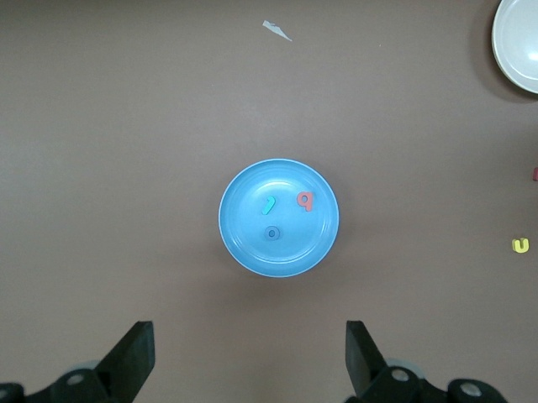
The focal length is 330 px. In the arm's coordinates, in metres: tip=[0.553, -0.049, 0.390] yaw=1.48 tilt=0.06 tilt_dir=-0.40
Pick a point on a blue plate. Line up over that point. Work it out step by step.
Blue plate: at (279, 206)
Spot straight below the gripper: (269, 209)
Offset right in the picture ≈ 0.017 m
Offset up in the picture ≈ 0.006 m
Picture right, in the arm's axes = (cos(yaw), sin(yaw)) = (cos(1.48), sin(1.48)) = (0.091, 0.996)
Picture up, in the arm's axes = (-sin(yaw), cos(yaw)) = (-0.996, 0.091)
Move = offset right × picture right + offset up × picture up = 0.017 × (0.091, 0.996) + 0.006 × (-0.996, 0.091) = (-0.004, 0.017) m
Target = tip + move = (0.553, -0.049) + (-0.004, 0.017) = (0.549, -0.032) m
Distance to move = √((-0.004)² + 0.017²) = 0.017 m
Lined up before the move (within 0.02 m)? 0.017 < 0.02, so yes
